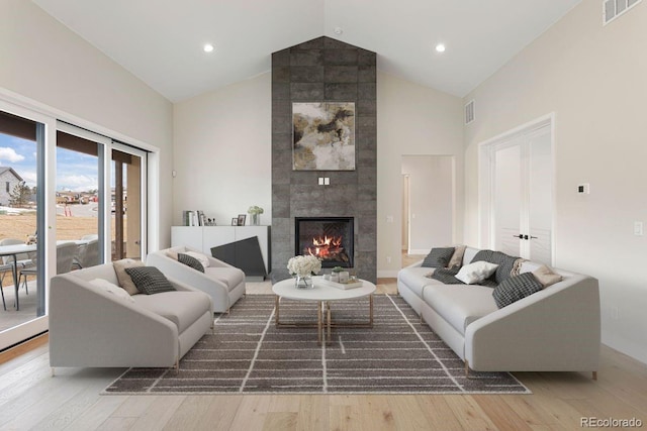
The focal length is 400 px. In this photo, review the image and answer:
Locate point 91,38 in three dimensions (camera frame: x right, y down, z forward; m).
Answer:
(-2.59, -1.97, 4.41)

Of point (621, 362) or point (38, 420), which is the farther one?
point (621, 362)

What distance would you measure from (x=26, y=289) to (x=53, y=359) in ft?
4.41

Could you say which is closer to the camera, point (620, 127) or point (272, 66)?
point (620, 127)

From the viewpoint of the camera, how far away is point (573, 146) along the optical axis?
3988 millimetres

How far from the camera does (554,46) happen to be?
429 centimetres

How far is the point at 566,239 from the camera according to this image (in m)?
4.10

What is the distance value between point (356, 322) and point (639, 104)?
3152mm

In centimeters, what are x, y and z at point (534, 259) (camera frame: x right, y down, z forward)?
(261, 55, 491)

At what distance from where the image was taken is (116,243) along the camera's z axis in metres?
5.47

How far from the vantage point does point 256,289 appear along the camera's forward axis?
6.06 meters

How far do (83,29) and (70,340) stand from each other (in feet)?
10.7

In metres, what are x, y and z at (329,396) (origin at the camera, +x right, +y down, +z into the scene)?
(0.04, 1.18, 2.58)

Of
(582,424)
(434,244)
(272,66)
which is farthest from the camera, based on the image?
(434,244)

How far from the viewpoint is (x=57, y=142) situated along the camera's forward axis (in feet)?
13.8

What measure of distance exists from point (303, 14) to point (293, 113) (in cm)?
152

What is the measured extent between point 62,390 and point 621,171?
15.2 feet

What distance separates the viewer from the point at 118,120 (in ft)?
16.9

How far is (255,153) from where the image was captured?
7.10m

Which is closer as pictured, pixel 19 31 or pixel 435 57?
pixel 19 31

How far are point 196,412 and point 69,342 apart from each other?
1.17 meters

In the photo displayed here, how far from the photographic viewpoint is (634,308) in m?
3.24

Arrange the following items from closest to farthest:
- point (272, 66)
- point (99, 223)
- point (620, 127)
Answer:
point (620, 127) → point (99, 223) → point (272, 66)
